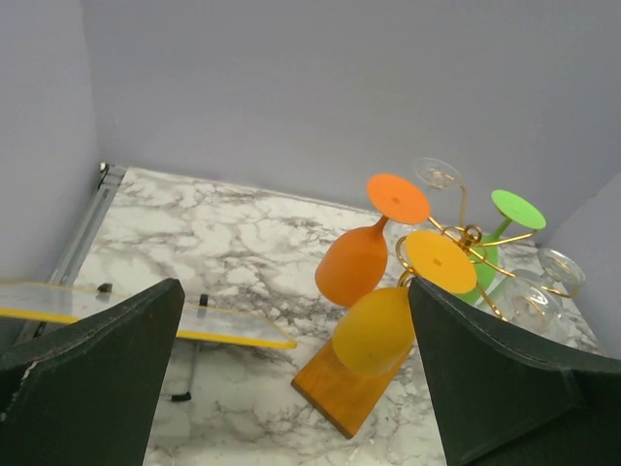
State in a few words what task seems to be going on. Handling wine glasses on a rack
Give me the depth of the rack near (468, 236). The rack near (468, 236) sits about 0.425 metres away.
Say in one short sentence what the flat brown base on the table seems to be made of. It seems to be made of wood.
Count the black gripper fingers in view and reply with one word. Two
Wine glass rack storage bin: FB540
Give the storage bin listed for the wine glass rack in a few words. Bin FB540
